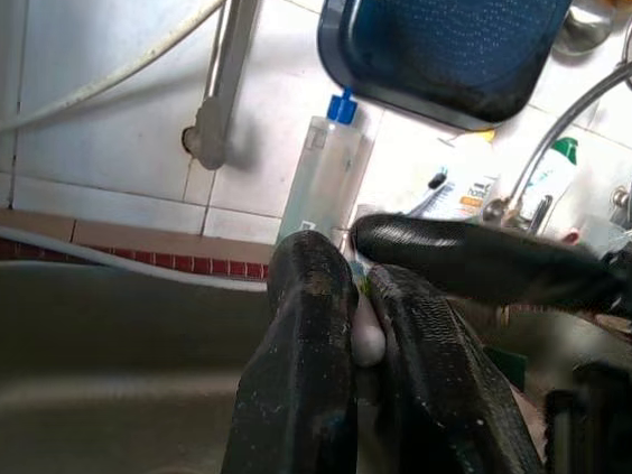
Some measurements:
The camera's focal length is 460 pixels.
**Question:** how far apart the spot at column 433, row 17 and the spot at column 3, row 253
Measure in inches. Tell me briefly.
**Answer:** Approximately 19.0 inches.

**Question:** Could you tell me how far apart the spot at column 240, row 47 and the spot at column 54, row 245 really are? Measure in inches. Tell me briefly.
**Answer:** Close to 10.6 inches.

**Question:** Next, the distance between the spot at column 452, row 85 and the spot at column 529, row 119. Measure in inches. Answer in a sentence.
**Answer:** It comes to 8.8 inches.

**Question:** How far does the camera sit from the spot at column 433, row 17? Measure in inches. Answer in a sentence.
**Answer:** That's 19.4 inches.

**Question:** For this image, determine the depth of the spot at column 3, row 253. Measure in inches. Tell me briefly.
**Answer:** 15.4 inches.

